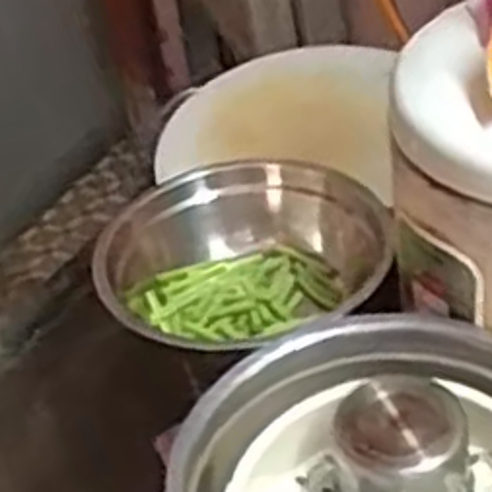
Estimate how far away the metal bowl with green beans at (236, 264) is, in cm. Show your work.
Edges: (102, 305), (382, 204)
True span ≈ 23.6 cm
Span in pixels = √((382 - 102)² + (305 - 204)²) = 298 px
Focal length ≈ 1130 px
Depth = focal length · true span / span in pixels = 1130 · 23.6 / 298 = 89.5 cm
